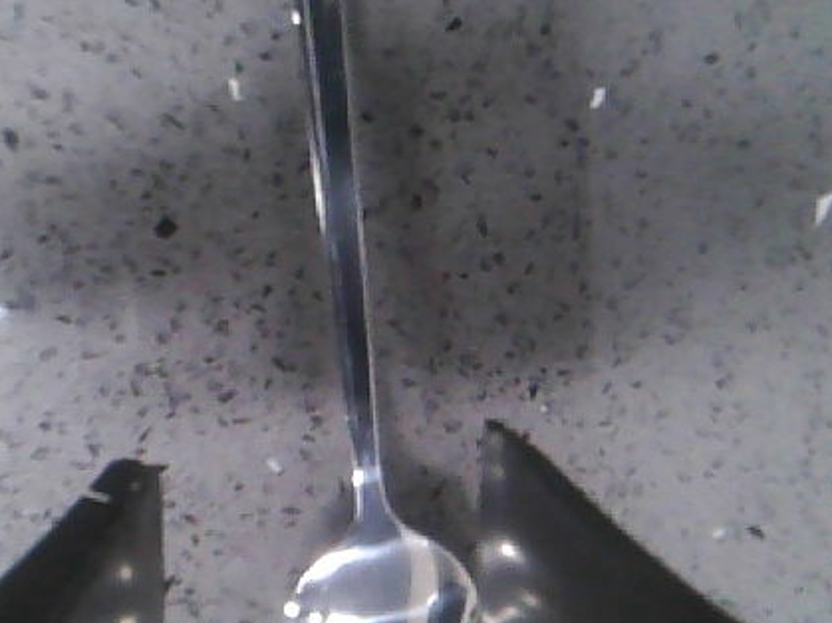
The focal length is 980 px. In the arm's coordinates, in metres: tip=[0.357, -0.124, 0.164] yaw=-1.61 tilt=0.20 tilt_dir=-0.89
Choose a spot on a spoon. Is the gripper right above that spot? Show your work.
Spoon: at (384, 608)
Spot straight below the gripper: (284, 388)
Error right in the picture ≈ 0.017 m
Error up in the picture ≈ -0.042 m
Picture right, in the arm's axes = (cos(yaw), sin(yaw)) = (cos(-1.61), sin(-1.61)) = (-0.039, -0.999)
Picture up, in the arm's axes = (-sin(yaw), cos(yaw)) = (0.999, -0.039)
Move = error right * picture right + error up * picture up = 0.017 * (-0.039, -0.999) + (-0.042) * (0.999, -0.039) = (-0.043, -0.015) m
Target = tip + move = (0.357, -0.124) + (-0.043, -0.015) = (0.314, -0.139) m
Distance to move = sqrt((-0.043)^2 + (-0.015)^2) = 0.046 m
Lined up (within 0.02 m)? 0.046 >= 0.02, so no
